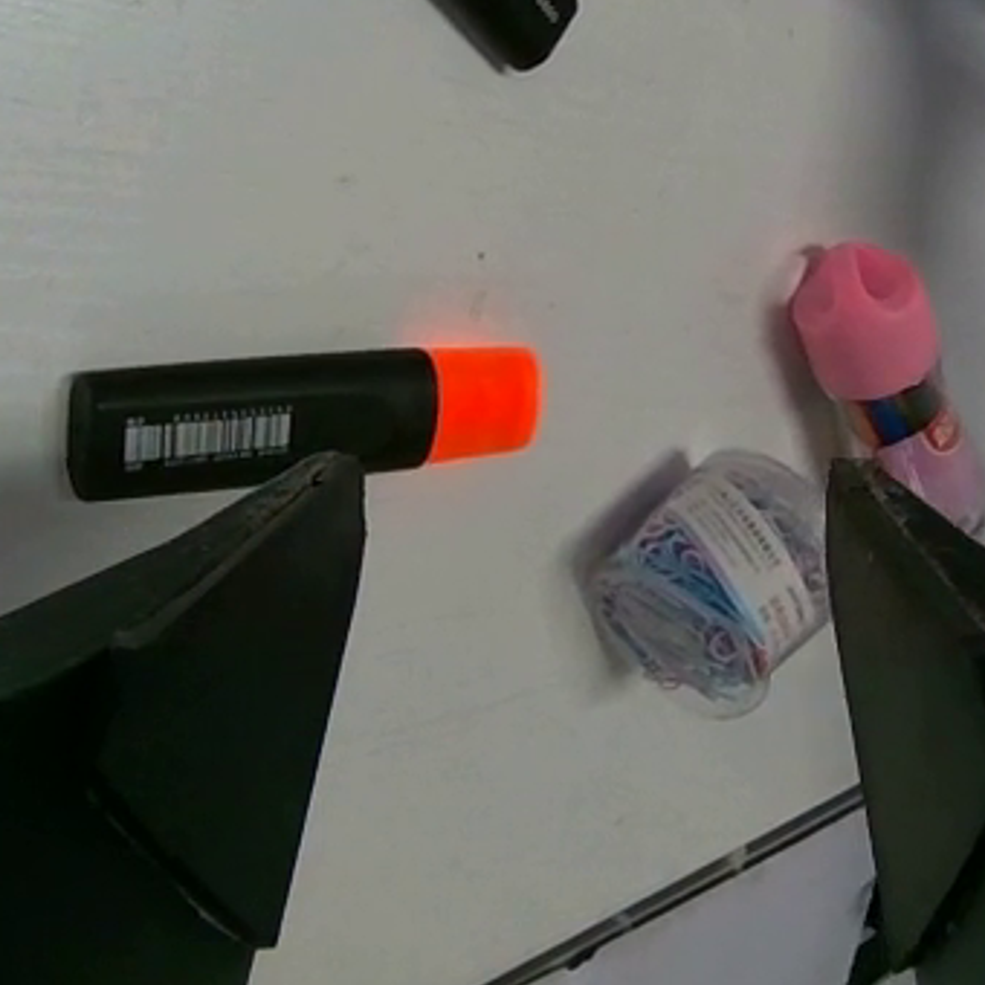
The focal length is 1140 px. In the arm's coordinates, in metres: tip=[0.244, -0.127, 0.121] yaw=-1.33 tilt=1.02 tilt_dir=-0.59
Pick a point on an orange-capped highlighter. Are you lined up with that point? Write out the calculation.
Orange-capped highlighter: at (204, 427)
Spot straight below the gripper: (167, 343)
Offset right in the picture ~ 0.000 m
Offset up in the picture ~ -0.014 m
Picture right, in the arm's axes = (cos(yaw), sin(yaw)) = (cos(-1.33), sin(-1.33)) = (0.238, -0.971)
Picture up, in the arm's axes = (-sin(yaw), cos(yaw)) = (0.971, 0.238)
Move = offset right * picture right + offset up * picture up = 0.000 * (0.238, -0.971) + (-0.014) * (0.971, 0.238) = (-0.014, -0.003) m
Goal = tip + move = (0.244, -0.127) + (-0.014, -0.003) = (0.230, -0.130) m
Distance to move = sqrt((-0.014)**2 + (-0.003)**2) = 0.014 m
Lined up (within 0.02 m)? 0.014 < 0.02, so yes
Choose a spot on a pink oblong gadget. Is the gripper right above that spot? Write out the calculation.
Pink oblong gadget: at (861, 311)
Spot straight below the gripper: (167, 343)
Offset right in the picture ~ 0.210 m
Offset up in the picture ~ -0.028 m, after correcting for the viewing angle (in raw pixels, the point is above the landing spot)
Picture right, in the arm's axes = (cos(yaw), sin(yaw)) = (cos(-1.33), sin(-1.33)) = (0.238, -0.971)
Picture up, in the arm's axes = (-sin(yaw), cos(yaw)) = (0.971, 0.238)
Move = offset right * picture right + offset up * picture up = 0.210 * (0.238, -0.971) + (-0.028) * (0.971, 0.238) = (0.023, -0.211) m
Goal = tip + move = (0.244, -0.127) + (0.023, -0.211) = (0.267, -0.338) m
Distance to move = sqrt(0.023**2 + (-0.211)**2) = 0.212 m
Lined up (within 0.02 m)? 0.212 >= 0.02, so no
